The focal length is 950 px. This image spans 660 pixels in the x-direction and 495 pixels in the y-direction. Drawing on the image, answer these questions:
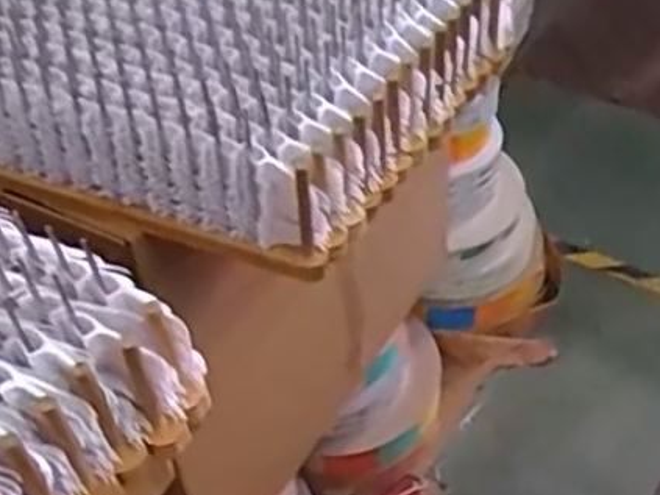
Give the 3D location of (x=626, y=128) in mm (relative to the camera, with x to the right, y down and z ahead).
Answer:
(579, -232, 1834)

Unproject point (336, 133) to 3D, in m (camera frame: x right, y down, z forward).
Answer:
(0.006, -0.091, 0.769)

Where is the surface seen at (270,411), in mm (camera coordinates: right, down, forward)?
(-74, 206, 1204)

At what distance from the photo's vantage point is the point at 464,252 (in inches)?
65.64

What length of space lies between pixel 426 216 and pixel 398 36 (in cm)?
71.1

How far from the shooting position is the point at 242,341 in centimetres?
108.1

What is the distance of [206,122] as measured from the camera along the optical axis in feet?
2.629

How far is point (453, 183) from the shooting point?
1.632m

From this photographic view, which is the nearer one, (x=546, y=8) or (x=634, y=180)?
(x=634, y=180)

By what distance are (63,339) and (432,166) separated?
3.329 feet

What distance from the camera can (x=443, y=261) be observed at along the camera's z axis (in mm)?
1643

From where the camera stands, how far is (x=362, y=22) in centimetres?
87.1

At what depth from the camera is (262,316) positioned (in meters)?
1.082

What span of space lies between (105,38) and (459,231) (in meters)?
0.900

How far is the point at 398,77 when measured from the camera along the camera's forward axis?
0.828 meters

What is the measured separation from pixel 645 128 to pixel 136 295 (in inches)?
55.46

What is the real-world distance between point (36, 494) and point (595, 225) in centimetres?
147.9

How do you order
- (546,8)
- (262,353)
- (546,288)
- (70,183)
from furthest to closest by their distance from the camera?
(546,8) > (546,288) > (262,353) > (70,183)

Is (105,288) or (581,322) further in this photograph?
(581,322)

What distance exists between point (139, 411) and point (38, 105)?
31.2cm

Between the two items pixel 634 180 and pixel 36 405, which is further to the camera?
pixel 634 180

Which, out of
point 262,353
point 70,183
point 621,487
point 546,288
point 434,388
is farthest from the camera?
point 546,288

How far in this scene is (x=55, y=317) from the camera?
634mm
